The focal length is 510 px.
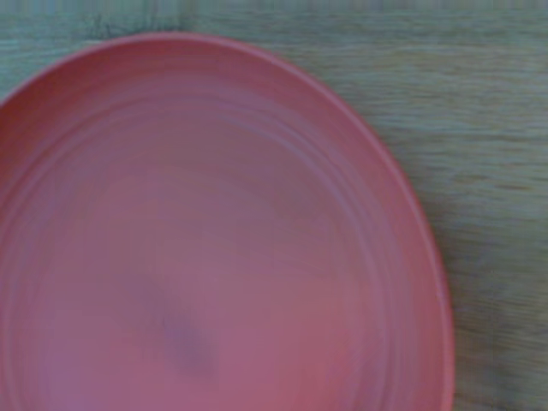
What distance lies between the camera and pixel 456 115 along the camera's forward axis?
168 mm

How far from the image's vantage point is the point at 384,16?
17.7 centimetres

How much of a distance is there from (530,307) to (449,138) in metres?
0.058

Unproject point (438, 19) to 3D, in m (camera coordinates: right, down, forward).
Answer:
(0.052, -0.063, 0.172)

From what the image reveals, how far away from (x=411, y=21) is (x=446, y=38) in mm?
13

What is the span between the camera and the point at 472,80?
6.61 inches

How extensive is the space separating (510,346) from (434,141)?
68 millimetres

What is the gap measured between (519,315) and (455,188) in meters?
0.043

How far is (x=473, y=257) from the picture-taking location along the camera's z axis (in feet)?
0.547

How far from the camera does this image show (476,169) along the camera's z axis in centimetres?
16.5

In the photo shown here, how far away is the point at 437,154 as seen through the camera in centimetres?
16.9

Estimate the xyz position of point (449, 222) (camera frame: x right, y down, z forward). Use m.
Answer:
(0.054, 0.004, 0.166)

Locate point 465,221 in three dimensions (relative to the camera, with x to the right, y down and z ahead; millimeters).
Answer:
(59, 4, 165)

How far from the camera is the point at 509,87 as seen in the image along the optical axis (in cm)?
16.5

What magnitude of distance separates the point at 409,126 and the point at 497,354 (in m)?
0.077

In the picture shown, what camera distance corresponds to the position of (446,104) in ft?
0.555

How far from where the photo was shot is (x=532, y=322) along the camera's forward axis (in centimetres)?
15.8
